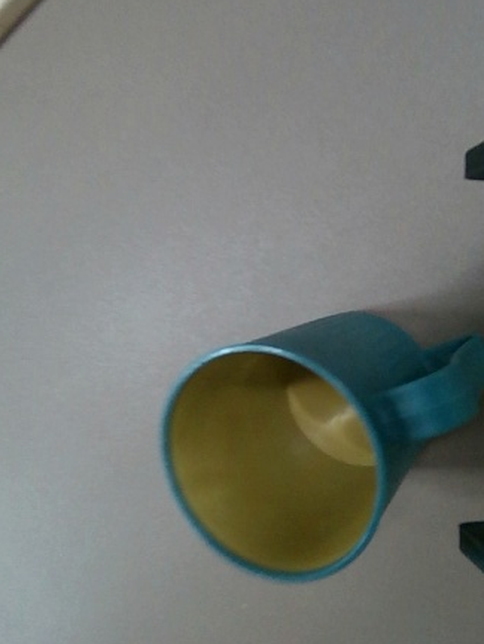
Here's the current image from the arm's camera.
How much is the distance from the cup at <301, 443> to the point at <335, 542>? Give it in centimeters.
7.2 centimetres.

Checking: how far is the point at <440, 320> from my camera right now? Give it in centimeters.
24.8 centimetres.

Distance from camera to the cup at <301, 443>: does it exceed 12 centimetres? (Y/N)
Y.

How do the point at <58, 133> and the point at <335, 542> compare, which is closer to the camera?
The point at <335, 542>.

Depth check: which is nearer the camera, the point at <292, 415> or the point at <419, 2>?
The point at <419, 2>.

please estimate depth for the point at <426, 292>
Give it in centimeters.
24.9 centimetres.

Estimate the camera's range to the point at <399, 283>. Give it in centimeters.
25.5 centimetres.

